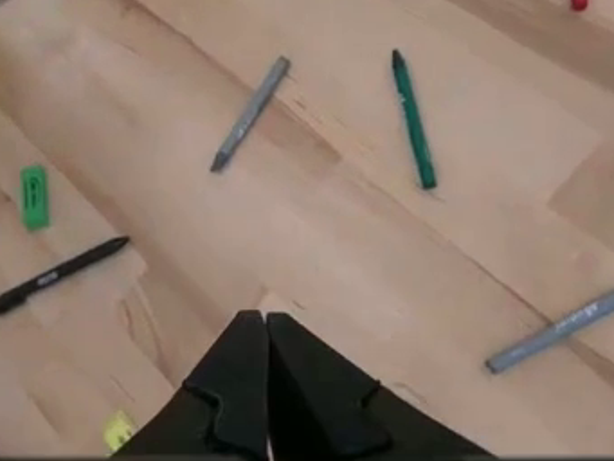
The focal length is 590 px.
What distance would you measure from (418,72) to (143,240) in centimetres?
21.1

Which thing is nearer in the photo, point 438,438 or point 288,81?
point 438,438

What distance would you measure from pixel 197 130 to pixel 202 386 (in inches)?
13.65

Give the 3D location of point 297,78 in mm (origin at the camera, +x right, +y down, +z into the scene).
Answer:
(-7, -100, 387)

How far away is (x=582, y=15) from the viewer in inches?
13.68

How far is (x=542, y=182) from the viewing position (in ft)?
1.12

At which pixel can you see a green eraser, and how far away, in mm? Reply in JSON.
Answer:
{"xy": [33, 193], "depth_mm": 428}

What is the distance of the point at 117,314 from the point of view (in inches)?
15.66

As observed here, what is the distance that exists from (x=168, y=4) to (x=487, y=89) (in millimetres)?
232

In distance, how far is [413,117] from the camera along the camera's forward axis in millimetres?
359

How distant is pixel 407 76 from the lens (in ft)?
1.20

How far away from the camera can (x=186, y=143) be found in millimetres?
402

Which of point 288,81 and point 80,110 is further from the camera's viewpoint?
point 80,110

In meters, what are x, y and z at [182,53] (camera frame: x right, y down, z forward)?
(-0.090, -0.128, 0.414)

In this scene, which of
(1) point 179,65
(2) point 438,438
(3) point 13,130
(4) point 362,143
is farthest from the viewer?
(3) point 13,130

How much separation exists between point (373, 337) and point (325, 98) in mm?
152

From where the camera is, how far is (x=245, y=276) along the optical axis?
0.38 metres

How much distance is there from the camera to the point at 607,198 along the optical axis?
331 millimetres
